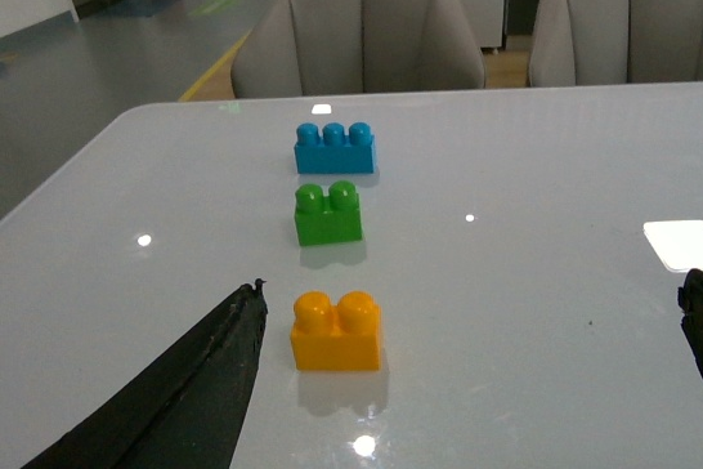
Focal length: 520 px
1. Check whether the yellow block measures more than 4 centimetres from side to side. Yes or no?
yes
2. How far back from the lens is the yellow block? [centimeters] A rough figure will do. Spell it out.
thirty-seven centimetres
